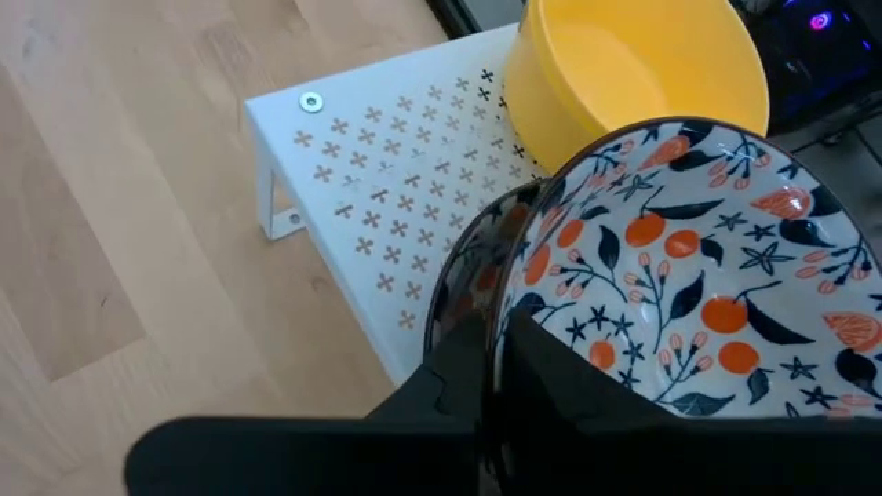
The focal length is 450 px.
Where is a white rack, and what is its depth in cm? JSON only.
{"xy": [400, 179], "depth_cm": 18.1}
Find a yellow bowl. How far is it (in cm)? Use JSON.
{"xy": [634, 69], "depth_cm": 23.5}
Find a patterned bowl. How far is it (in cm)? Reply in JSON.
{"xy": [703, 288], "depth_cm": 14.3}
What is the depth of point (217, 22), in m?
0.319
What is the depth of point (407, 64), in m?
0.199
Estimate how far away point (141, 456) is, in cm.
3.5
